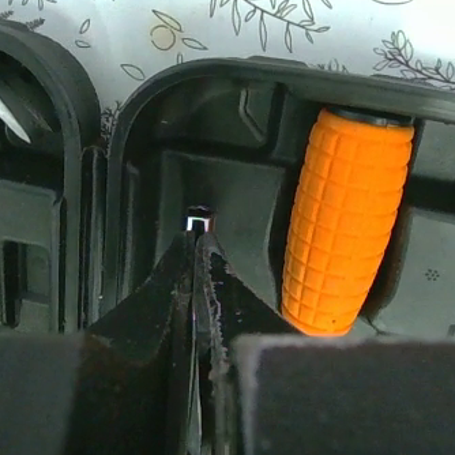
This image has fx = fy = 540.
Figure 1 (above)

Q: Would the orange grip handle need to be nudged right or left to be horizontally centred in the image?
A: left
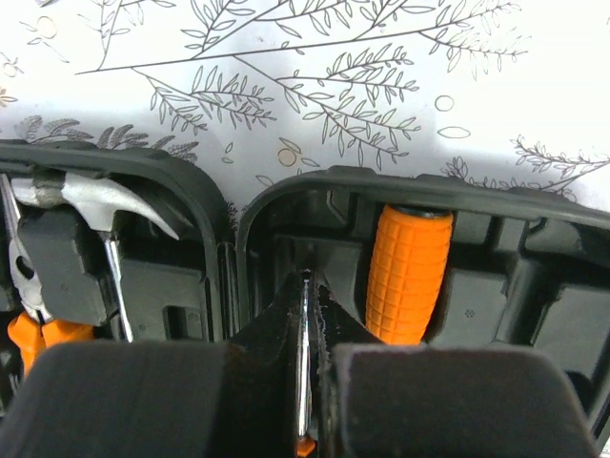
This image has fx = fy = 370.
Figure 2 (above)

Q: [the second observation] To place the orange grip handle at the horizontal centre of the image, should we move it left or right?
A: left
